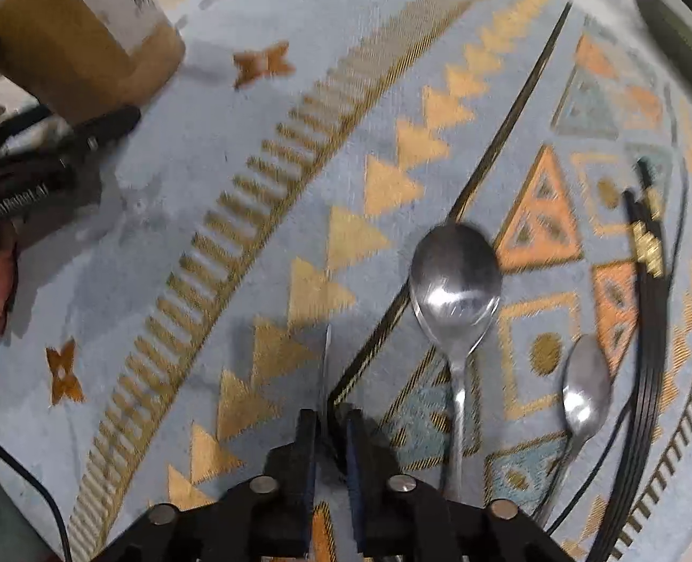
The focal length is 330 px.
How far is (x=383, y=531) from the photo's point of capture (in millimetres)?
59

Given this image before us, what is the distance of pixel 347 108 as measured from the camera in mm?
137

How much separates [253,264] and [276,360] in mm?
39

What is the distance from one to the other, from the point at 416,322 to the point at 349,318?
0.082ft

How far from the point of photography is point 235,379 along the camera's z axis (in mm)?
119

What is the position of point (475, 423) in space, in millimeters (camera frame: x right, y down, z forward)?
(52, 53, 112)

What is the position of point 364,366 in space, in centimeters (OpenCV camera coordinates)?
(0.7, 3.1, 11.8)

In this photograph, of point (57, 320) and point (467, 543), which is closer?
point (467, 543)

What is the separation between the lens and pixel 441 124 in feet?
0.441

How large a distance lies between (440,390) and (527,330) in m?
0.044

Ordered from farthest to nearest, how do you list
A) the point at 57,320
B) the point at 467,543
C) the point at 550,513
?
the point at 57,320 > the point at 550,513 > the point at 467,543

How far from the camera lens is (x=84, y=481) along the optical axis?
11.1 cm

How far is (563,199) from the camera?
0.416 feet

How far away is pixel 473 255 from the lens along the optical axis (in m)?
0.119

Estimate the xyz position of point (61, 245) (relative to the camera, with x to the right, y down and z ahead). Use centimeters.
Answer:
(-15.8, -2.9, 13.5)

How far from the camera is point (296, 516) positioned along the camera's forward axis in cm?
6.3

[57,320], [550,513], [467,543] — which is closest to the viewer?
[467,543]

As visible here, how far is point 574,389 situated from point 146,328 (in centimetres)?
18.9

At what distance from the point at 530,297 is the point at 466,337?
3.5 centimetres

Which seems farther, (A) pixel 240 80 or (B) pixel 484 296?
(A) pixel 240 80

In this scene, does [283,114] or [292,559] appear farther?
[283,114]

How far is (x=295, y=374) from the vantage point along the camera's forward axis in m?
0.118

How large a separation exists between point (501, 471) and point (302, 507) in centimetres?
9.0
